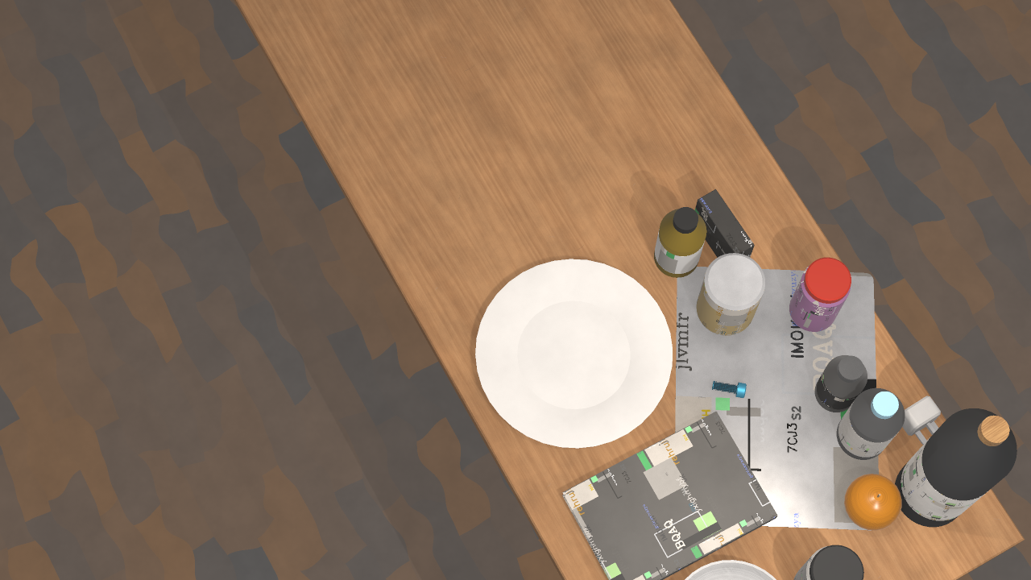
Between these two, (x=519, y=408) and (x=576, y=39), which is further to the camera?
(x=576, y=39)

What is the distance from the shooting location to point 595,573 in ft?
6.976

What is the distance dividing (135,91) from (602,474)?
1.386 meters

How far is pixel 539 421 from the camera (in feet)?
7.136

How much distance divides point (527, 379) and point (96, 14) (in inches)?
54.81

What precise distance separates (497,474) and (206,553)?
1.612 feet

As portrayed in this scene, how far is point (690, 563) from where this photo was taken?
83.37 inches

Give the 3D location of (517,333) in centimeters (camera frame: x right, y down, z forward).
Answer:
(0.3, 5.4, 221.8)

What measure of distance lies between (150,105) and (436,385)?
2.396 feet

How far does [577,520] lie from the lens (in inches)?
84.47

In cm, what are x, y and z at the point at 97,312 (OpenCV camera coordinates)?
(-71.3, 3.8, 299.9)

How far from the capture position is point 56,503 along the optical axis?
2.893m

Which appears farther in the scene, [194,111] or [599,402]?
[194,111]

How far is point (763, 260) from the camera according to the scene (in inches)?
88.80

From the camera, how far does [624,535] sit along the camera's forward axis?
6.967ft

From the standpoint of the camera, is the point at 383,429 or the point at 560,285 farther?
the point at 383,429

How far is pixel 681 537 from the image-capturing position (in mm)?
2122

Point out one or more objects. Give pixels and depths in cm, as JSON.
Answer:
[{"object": "bolt", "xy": [730, 388], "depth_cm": 218.7}, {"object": "bottle", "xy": [956, 466], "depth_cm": 191.8}]
